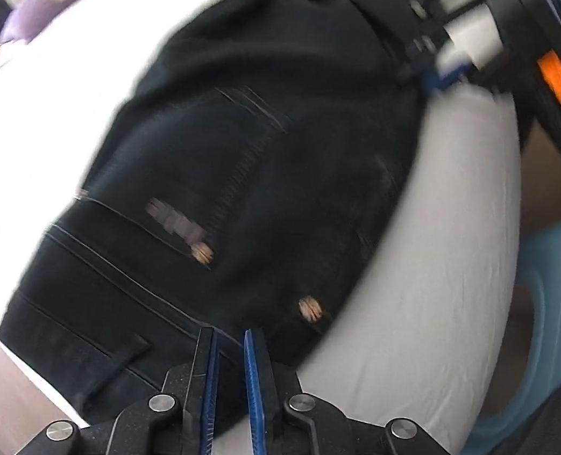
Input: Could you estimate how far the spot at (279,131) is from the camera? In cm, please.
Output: 23cm
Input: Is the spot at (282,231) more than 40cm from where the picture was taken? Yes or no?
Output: no
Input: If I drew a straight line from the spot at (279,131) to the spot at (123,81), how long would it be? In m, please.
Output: 0.28m
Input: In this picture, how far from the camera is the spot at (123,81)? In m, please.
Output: 0.38m
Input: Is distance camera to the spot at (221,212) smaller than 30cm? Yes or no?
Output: yes
